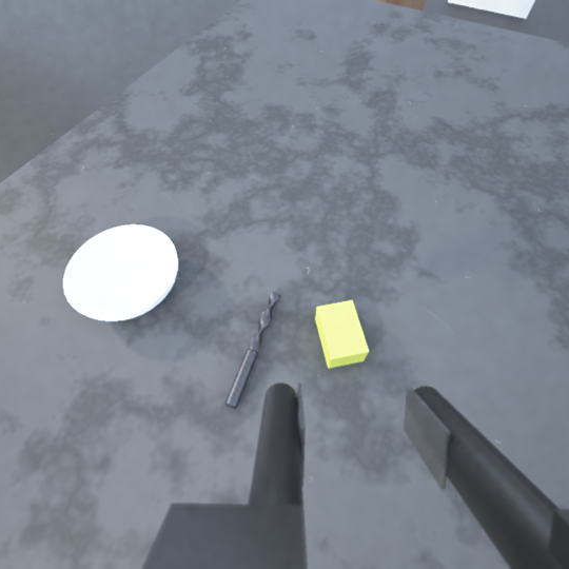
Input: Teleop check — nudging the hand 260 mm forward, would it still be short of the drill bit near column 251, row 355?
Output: no
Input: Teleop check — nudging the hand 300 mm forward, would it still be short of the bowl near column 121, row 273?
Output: no
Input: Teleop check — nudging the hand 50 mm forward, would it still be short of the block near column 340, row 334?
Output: yes
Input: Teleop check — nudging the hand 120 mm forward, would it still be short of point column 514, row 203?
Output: yes
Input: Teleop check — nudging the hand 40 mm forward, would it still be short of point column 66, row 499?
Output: yes
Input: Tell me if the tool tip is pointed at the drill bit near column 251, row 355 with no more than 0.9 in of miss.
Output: no
